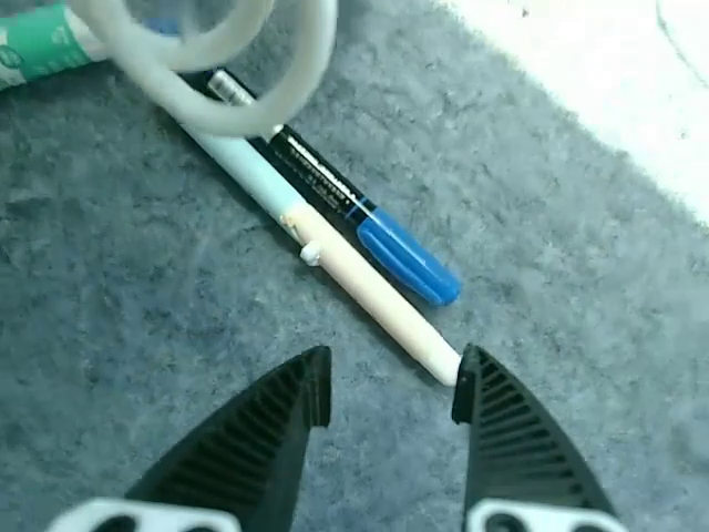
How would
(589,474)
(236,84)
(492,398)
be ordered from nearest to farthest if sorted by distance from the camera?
(589,474)
(492,398)
(236,84)

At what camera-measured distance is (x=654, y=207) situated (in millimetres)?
185

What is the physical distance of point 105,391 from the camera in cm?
16.3

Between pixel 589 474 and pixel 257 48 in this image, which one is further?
pixel 257 48

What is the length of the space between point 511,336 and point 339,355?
0.201 ft

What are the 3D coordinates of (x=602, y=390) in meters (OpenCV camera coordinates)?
(0.084, 0.044, 0.180)

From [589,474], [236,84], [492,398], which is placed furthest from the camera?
[236,84]

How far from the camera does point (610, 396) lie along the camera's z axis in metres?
0.180

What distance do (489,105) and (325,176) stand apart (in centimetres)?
6.7

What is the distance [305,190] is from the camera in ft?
0.554

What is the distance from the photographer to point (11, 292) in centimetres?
16.2

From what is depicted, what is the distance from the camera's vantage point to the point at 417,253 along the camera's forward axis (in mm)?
166

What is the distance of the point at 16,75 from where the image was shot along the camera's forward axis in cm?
15.2

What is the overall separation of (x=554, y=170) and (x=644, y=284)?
5.3 cm

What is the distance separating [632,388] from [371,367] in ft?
0.311

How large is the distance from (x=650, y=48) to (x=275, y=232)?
15.8cm

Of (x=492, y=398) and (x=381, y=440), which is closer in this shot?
(x=492, y=398)

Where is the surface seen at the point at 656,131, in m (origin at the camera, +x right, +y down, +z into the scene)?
(0.108, -0.051, 0.188)

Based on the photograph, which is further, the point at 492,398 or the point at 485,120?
the point at 485,120

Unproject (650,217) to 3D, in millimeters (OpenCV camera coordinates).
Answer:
(104, -18, 185)

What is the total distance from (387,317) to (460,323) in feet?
0.094

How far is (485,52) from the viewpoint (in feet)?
0.600

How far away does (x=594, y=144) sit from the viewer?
7.27 inches
